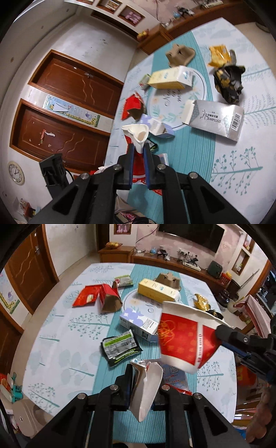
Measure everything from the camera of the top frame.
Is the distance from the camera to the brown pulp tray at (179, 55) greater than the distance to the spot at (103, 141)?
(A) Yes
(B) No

(B)

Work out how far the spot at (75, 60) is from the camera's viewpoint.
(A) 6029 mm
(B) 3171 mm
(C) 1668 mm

(C)

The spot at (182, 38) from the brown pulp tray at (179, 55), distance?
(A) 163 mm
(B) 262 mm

(A)

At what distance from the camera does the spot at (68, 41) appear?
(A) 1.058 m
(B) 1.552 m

(B)

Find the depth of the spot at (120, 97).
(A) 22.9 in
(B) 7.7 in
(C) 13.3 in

(A)

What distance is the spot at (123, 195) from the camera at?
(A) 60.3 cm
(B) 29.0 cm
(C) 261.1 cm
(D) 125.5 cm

(B)

